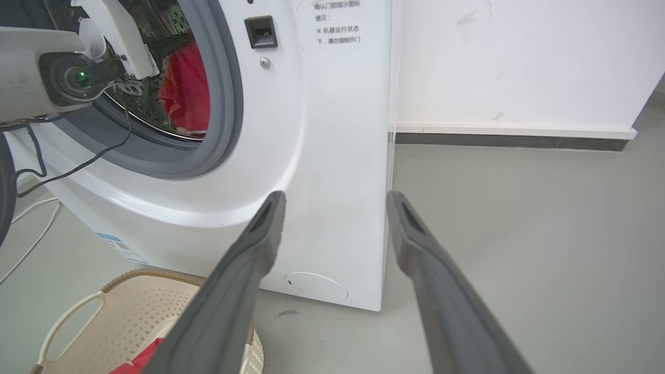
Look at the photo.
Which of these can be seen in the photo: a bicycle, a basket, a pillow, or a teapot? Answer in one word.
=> Basket
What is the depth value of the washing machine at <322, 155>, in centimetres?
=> 24.2
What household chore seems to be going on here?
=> Doing the laundry
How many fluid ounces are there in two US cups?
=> 16 fluid ounces
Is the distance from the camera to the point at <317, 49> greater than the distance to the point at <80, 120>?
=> Nope
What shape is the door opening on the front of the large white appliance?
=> The door opening is round.
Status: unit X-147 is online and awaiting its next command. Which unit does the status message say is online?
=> X-147
